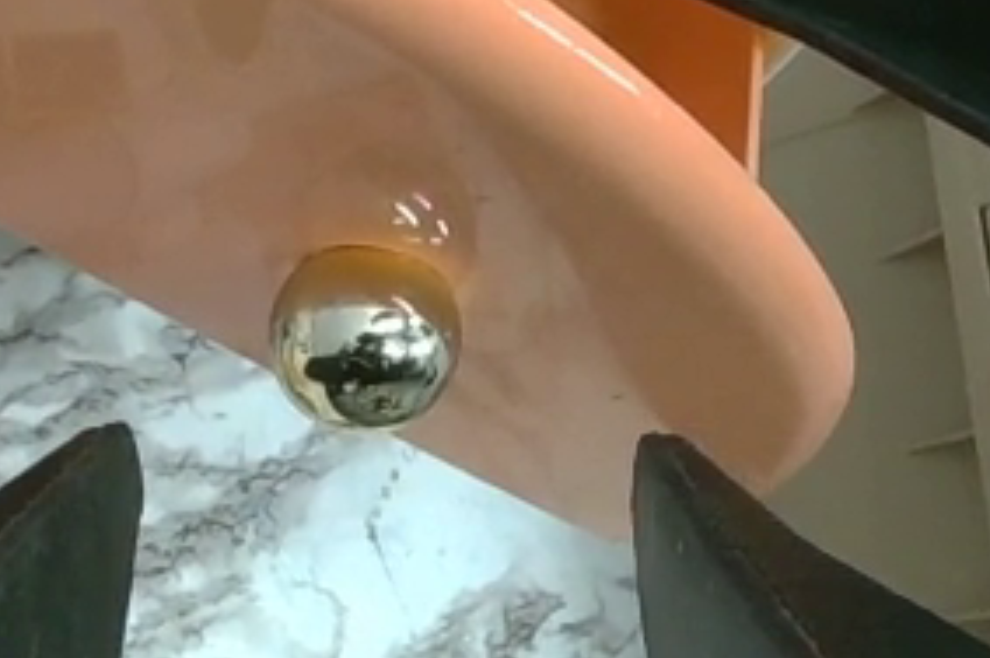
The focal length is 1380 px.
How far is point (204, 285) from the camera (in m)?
0.173
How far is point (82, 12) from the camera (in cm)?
12.7
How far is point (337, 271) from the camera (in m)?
0.159
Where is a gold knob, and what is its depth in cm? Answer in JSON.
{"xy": [369, 334], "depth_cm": 15.8}
